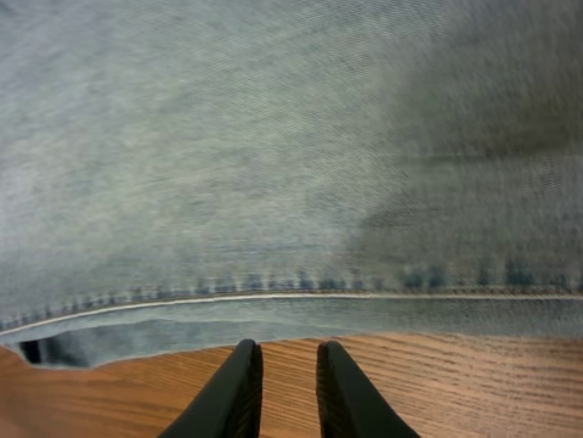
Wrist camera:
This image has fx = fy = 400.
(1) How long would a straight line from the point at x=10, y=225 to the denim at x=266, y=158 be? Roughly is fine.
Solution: Best guess: 228 millimetres.
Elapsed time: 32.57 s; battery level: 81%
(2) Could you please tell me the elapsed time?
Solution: 32.57 s
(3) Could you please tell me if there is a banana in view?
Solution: No, there is no banana in view.
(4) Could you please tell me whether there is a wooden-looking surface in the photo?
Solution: Yes, a brown surface with wood grain is visible at the bottom.
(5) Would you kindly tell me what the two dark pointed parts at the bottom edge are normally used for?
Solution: They look like gripper fingers, which are normally used for grasping and holding things.
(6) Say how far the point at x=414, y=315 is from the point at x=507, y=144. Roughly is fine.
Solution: The distance is about 74 millimetres.
